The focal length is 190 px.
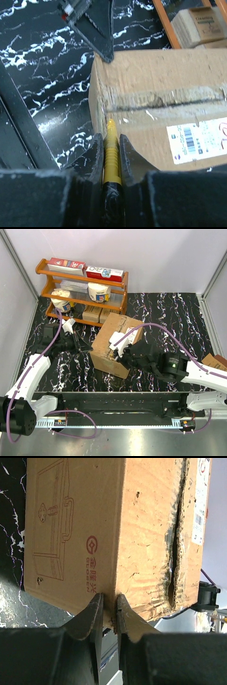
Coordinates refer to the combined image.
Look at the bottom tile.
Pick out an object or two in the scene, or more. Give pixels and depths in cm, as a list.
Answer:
- cardboard (101, 529): 14.5 cm

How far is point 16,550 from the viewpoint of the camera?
9.96 inches

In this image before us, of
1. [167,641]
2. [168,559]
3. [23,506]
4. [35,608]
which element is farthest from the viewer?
[35,608]

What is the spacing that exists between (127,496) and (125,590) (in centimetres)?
7.1

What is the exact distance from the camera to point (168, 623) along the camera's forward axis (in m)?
0.661

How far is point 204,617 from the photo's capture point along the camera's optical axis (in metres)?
1.025

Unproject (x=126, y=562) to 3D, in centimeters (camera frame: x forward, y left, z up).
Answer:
(14.3, -1.0, 0.7)

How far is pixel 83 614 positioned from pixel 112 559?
54mm

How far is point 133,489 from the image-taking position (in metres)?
0.139

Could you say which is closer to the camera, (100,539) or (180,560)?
(100,539)

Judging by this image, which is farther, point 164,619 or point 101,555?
point 164,619

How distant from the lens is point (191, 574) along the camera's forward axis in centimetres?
24.4

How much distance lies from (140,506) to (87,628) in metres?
0.109

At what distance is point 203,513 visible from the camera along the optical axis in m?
0.255

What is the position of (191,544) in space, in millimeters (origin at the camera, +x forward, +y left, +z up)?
(232, -98, 34)

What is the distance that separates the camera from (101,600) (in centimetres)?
12.6

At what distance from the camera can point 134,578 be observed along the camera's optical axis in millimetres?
154

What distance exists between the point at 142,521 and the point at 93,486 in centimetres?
4.8
